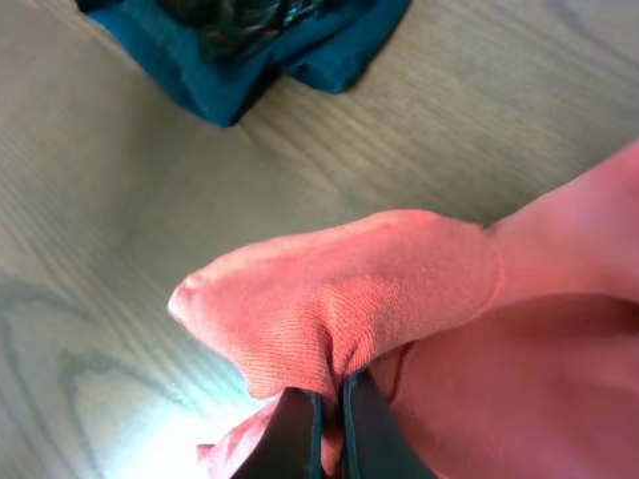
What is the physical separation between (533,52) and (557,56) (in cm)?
1.8

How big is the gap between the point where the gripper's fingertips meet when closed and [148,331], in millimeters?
261

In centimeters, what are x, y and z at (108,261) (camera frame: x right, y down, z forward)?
(-16.6, 1.7, 34.3)

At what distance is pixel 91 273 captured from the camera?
0.343 meters

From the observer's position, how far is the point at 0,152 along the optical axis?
39.5cm

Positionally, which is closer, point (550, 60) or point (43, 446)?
point (43, 446)

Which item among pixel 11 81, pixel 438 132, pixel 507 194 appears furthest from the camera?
pixel 11 81

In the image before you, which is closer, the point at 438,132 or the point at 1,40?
the point at 438,132

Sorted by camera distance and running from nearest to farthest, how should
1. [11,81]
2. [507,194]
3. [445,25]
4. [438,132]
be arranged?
[507,194]
[438,132]
[445,25]
[11,81]

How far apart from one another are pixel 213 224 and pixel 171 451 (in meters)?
0.163

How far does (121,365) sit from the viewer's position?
0.316 metres

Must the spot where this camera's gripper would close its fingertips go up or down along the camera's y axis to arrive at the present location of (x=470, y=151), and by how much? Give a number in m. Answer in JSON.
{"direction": "up", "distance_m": 0.101}

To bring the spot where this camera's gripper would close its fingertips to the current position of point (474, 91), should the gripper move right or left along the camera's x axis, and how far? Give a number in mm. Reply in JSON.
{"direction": "right", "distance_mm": 120}

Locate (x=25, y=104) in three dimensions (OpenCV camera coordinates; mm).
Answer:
(-275, -127, 408)

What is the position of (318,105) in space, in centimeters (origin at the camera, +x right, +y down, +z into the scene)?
(0.0, -11.0, 35.5)

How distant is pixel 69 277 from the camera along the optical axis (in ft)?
1.132

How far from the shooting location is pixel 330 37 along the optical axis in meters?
0.338

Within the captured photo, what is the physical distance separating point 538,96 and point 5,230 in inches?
17.60

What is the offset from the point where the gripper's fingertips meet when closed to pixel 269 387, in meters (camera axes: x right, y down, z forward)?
(-0.012, -0.004, -0.006)

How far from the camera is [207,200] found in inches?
13.60

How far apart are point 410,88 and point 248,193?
0.510 feet

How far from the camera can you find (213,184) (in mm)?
349

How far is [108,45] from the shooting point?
41.4 centimetres

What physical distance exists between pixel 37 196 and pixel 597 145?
0.449m

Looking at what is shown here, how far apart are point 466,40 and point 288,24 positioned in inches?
5.79

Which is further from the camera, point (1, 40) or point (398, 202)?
point (1, 40)

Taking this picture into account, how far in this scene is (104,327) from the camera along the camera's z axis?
0.327 metres
